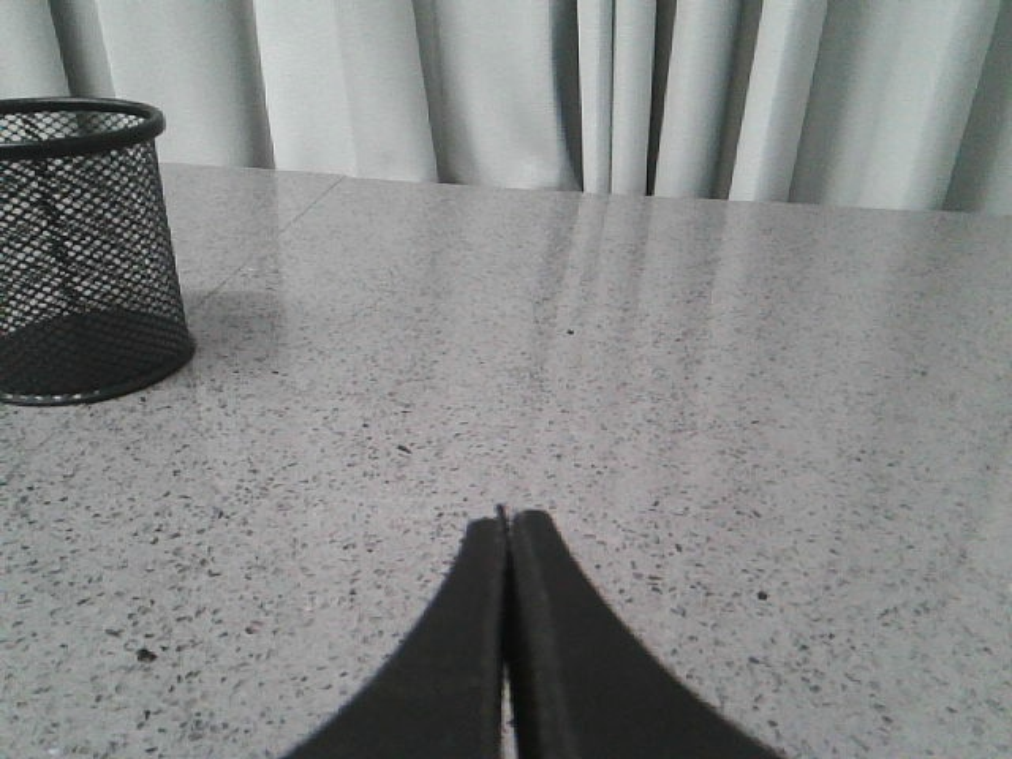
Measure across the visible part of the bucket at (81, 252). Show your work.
Real size ≈ 12.3 cm
Opposite edges: (97, 100), (97, 400)
Size in the image = 400 - 100 = 300 px
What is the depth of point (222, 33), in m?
0.579
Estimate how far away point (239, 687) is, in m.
0.182
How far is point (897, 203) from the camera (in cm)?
58.2
